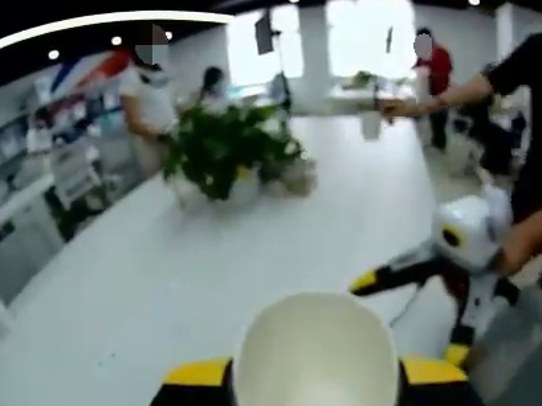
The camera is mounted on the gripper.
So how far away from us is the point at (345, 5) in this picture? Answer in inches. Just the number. 167.5
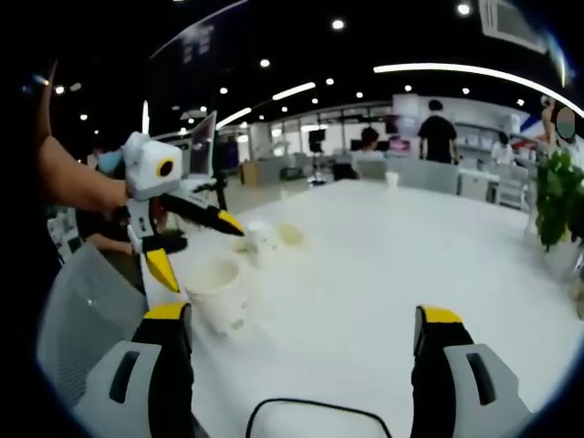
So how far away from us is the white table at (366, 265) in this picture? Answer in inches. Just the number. 14.3
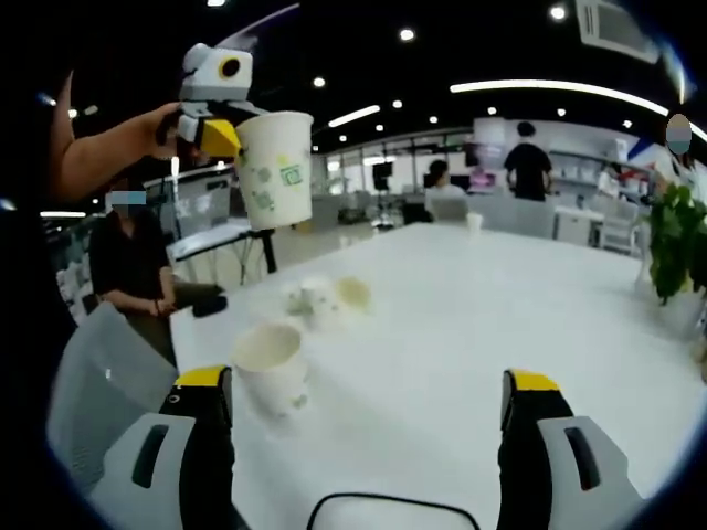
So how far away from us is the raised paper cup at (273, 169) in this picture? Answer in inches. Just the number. 5.7
